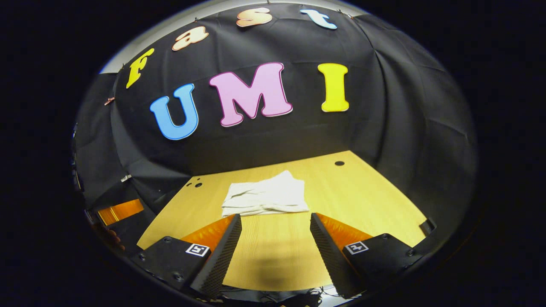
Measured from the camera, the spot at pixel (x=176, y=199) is 64.2 cm away.
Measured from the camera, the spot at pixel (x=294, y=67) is 51.9 cm away.
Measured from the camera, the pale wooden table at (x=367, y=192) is 43.0 cm away.
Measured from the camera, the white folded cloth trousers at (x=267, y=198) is 52.2 cm away.
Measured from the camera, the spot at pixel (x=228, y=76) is 52.3 cm away.
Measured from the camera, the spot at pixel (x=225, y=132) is 69.2 cm away.
